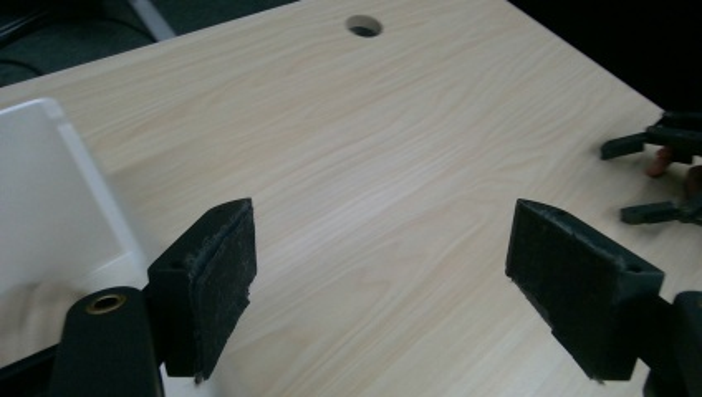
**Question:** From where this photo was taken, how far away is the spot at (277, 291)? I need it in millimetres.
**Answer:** 277 mm

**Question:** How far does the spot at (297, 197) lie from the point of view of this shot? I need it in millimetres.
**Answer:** 321 mm

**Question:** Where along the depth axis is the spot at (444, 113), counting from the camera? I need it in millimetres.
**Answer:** 404 mm

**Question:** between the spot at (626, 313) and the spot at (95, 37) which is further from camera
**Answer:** the spot at (95, 37)

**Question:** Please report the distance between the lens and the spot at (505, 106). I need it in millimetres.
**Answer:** 426 mm

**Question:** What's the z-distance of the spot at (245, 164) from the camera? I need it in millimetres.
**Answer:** 332 mm

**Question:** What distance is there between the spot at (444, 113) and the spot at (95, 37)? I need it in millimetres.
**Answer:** 1467 mm

